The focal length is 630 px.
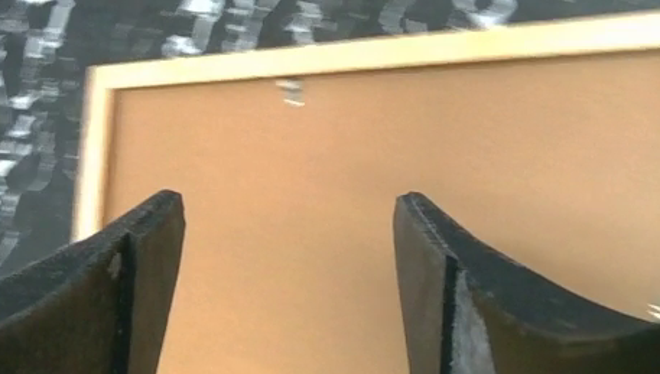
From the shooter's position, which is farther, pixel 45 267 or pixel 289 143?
pixel 289 143

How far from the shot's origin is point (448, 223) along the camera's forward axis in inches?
4.65

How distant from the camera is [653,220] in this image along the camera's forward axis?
27.0cm

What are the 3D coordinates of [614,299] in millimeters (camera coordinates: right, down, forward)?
(121, 47, 274)

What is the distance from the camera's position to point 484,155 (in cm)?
29.8

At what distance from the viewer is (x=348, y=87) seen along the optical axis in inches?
12.82

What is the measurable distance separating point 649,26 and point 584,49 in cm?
2.8

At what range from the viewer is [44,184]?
413mm

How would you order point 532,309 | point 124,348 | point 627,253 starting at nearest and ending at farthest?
point 532,309 < point 124,348 < point 627,253

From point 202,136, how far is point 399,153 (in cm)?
11.6

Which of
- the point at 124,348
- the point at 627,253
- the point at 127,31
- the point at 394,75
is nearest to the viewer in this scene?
the point at 124,348

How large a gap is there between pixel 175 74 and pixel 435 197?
0.558 feet

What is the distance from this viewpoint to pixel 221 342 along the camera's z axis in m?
0.342

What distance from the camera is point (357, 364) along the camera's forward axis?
0.314 meters

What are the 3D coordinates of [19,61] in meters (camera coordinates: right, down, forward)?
(-0.221, -0.089, 0.433)

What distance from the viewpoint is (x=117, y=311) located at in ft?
0.331

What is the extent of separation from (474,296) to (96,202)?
1.085 ft

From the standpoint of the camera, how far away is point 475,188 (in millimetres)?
298

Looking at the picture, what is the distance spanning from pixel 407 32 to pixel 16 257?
0.965ft

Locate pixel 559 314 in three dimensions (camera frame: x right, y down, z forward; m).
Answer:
(0.027, 0.015, 0.075)

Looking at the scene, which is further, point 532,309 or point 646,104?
point 646,104

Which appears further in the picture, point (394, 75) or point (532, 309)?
point (394, 75)

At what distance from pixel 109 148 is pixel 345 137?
0.151 metres
